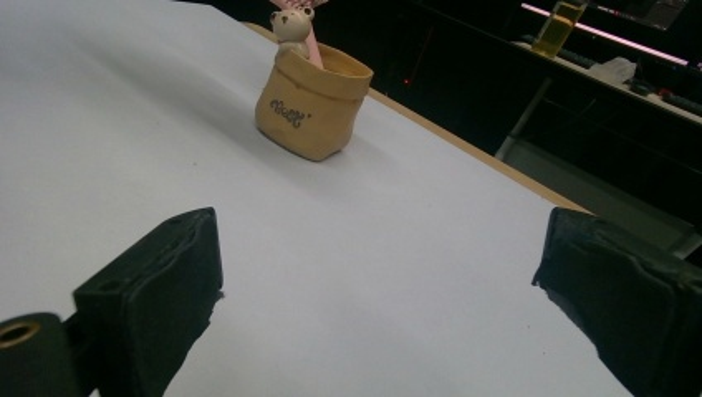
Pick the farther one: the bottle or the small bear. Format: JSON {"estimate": "bottle"}
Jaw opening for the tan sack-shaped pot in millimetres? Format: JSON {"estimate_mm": 72}
